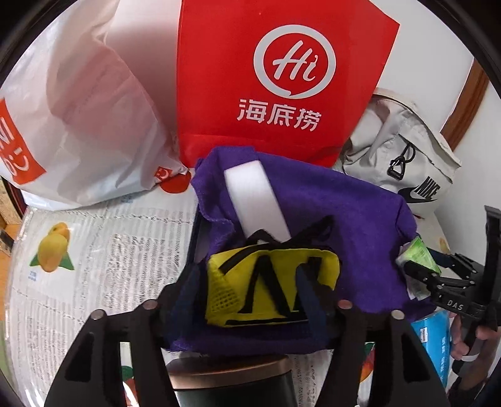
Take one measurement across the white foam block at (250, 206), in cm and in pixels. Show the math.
Actual size ~ 3.4 cm
Endpoints: (236, 212), (275, 197)
Apparent size = sqrt((275 - 236)**2 + (212 - 197)**2) = 42 px
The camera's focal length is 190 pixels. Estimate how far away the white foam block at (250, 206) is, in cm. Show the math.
Depth = focal length * actual size / apparent size = 190 * 3.4 / 42 = 15.4 cm
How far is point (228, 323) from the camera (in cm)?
12.7
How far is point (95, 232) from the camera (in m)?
0.164
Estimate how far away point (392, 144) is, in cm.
21.8
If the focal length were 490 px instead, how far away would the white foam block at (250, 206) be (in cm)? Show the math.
Depth = focal length * actual size / apparent size = 490 * 3.4 / 42 = 39.7 cm
